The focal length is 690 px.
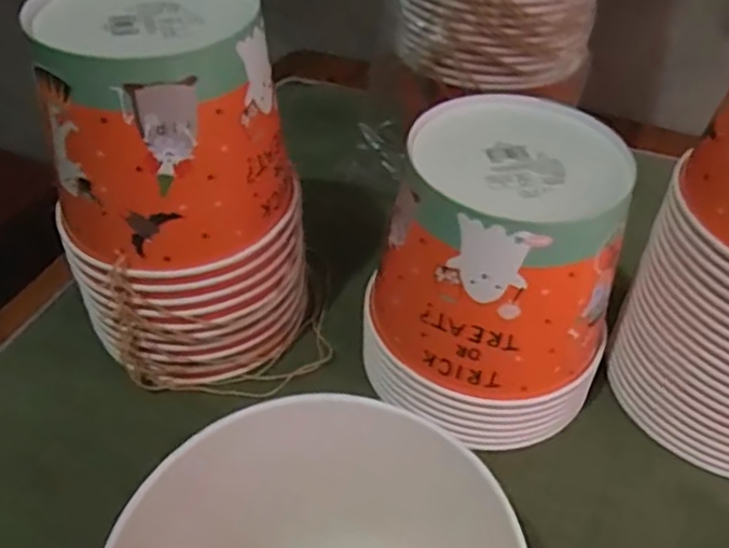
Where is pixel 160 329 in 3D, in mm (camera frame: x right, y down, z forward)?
(-135, 37, 457)

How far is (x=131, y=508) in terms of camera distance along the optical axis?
0.936 ft

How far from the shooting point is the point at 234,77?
1.255 ft

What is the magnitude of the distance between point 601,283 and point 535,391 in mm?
80

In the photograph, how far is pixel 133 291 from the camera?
43.6 cm

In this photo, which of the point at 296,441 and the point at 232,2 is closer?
the point at 296,441

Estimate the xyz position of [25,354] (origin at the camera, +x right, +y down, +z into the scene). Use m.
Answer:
(-0.258, 0.061, 0.524)

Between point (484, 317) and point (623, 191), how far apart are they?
10.4 centimetres

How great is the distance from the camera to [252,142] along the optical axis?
0.413 metres

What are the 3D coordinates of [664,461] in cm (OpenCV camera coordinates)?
(20.0, 12.4, 45.9)

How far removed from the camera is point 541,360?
417 mm

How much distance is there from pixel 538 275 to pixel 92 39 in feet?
0.909

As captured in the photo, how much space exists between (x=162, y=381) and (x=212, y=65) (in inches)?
9.19

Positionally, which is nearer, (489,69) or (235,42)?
(235,42)

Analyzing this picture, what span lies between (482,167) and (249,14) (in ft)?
0.521

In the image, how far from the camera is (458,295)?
0.393 metres

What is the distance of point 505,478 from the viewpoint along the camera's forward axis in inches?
17.97

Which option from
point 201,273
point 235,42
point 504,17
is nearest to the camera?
point 235,42

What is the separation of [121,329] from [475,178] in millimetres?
252

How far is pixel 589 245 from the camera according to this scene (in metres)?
0.374

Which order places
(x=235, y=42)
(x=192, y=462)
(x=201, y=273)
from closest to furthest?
1. (x=192, y=462)
2. (x=235, y=42)
3. (x=201, y=273)

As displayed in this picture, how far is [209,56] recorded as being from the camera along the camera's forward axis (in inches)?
14.57

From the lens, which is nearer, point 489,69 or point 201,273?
point 201,273
